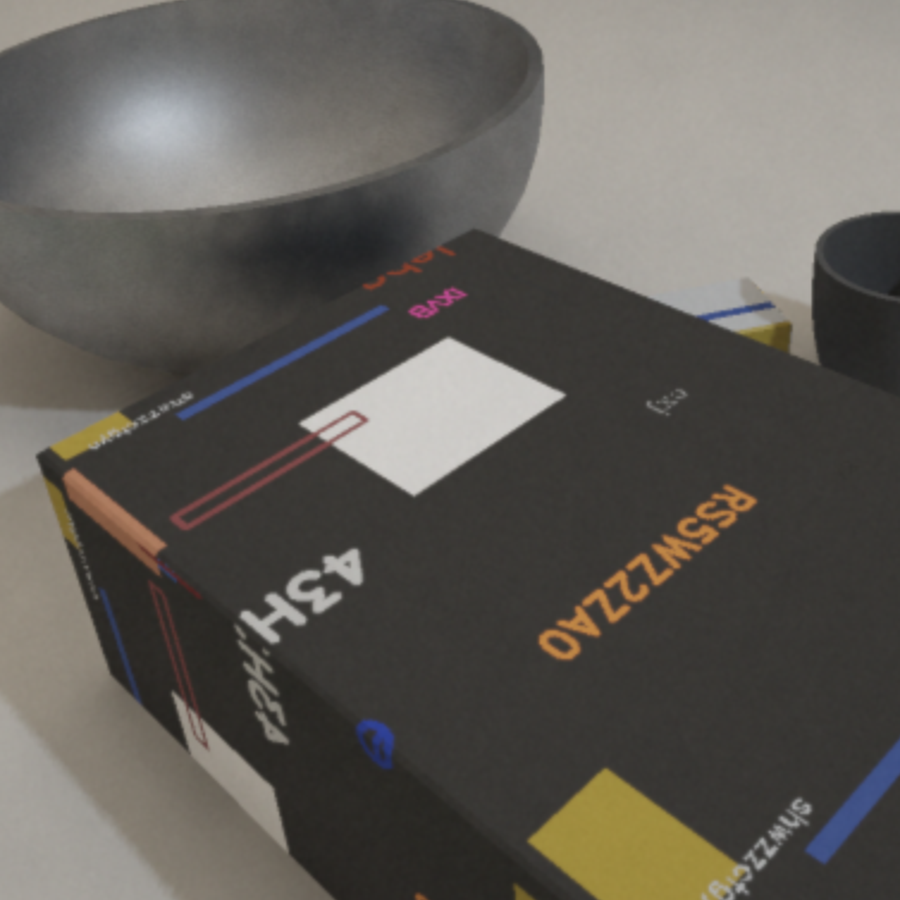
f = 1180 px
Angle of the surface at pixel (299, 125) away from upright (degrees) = 37
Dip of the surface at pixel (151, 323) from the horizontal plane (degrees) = 70
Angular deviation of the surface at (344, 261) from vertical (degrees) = 9
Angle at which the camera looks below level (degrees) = 37
